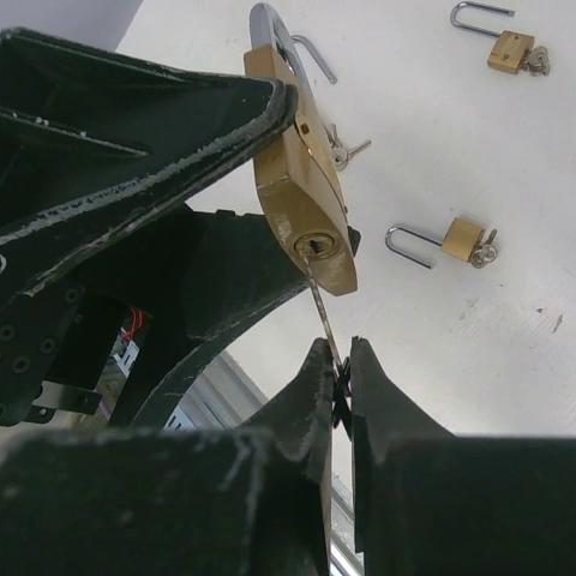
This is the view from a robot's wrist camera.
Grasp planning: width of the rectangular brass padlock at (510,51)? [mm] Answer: It measures about 28 millimeters.
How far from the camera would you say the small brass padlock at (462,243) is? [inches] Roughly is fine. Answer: Close to 15 inches.
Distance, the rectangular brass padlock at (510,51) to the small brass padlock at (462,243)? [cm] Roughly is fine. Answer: roughly 16 centimeters
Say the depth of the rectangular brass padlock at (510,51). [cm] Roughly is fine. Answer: 37 centimeters from the camera.
